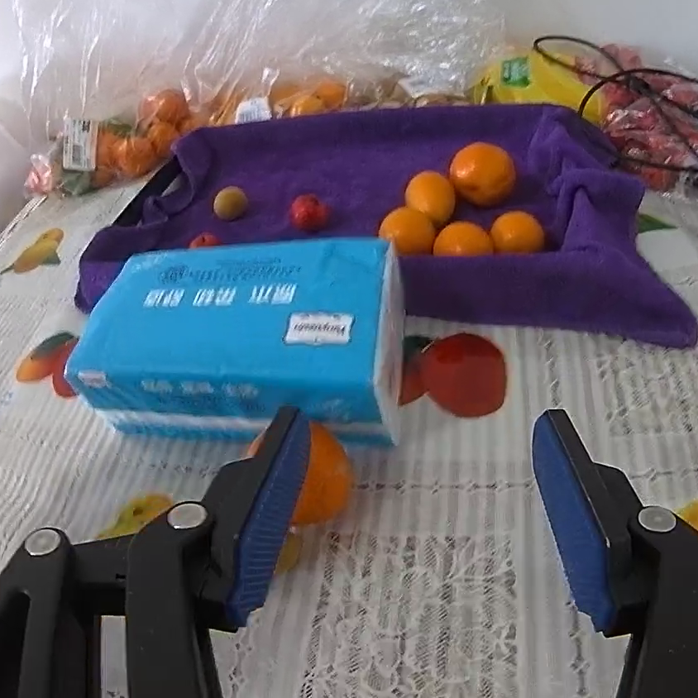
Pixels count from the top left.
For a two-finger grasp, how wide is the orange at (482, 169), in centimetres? Approximately 4.4 cm.
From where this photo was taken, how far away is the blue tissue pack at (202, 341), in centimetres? Approximately 19.9 cm.
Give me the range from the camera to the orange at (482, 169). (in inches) Approximately 12.7 in.
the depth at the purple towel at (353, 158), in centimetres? Approximately 42.1 cm.
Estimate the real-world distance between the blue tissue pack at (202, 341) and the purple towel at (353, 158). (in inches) Approximately 10.3 in.
